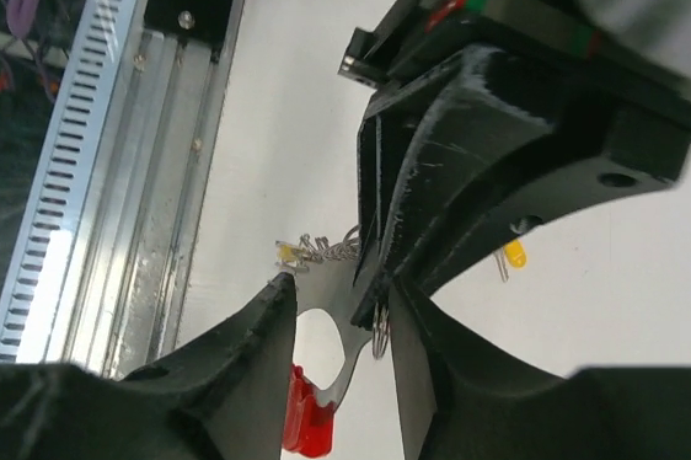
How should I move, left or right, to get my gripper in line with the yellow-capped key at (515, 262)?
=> Looks like right.
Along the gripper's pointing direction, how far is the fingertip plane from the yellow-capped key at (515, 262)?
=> 20.5 centimetres forward.
